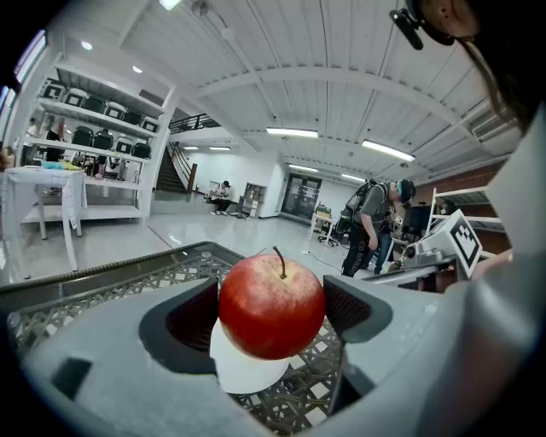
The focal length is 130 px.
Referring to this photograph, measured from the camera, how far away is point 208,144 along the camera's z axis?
16.304 feet

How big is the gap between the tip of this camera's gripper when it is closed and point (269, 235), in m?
3.169

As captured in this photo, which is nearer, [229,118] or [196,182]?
[229,118]

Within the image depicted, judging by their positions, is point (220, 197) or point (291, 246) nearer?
point (291, 246)

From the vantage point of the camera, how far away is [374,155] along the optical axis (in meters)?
3.084

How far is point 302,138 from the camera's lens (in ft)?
11.442

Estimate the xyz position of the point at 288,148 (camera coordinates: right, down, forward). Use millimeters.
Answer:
(560, -2516, 4528)

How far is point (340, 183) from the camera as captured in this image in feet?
16.401

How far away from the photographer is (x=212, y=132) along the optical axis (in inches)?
172.21

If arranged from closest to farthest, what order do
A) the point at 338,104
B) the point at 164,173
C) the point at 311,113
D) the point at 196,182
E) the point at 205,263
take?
the point at 205,263 < the point at 338,104 < the point at 311,113 < the point at 164,173 < the point at 196,182

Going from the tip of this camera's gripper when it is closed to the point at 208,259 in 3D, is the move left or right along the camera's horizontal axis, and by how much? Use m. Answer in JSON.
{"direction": "left", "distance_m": 0.213}

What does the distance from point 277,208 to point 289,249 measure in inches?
122.84

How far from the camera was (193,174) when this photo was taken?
4.732 meters

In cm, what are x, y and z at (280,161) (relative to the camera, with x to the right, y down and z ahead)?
(25.6, -218.5, 499.2)

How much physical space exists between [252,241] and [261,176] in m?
3.092

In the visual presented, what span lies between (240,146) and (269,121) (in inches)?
82.81

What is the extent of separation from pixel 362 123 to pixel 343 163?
8.151 ft

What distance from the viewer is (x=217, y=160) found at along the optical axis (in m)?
5.007

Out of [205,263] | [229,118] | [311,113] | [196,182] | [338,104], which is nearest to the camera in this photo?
[205,263]

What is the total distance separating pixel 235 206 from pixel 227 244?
298.4 centimetres

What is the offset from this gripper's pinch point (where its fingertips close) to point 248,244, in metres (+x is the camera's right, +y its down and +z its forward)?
(-0.489, 0.500, 2.284)

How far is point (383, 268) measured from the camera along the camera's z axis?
2.380 meters

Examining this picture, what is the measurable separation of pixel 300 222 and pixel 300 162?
8.314 ft

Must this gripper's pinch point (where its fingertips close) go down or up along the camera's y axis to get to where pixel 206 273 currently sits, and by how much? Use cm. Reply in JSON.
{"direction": "down", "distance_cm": 10.5}

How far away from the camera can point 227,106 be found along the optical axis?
266.7cm

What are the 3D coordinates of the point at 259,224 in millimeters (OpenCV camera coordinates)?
(-449, 297, 4050)

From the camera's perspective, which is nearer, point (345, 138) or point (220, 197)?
point (345, 138)
